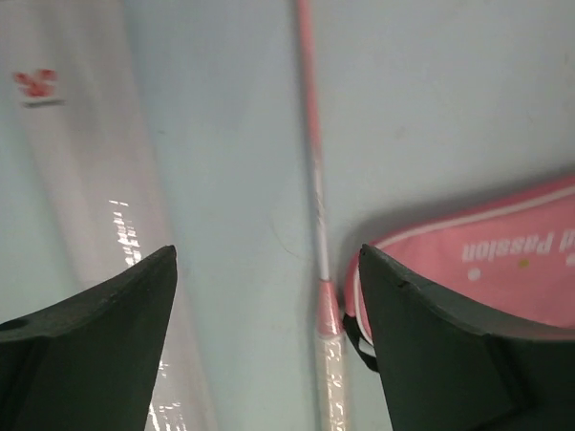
closer to gripper tips (the bag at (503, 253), the long white tube at (62, 43)): long white tube
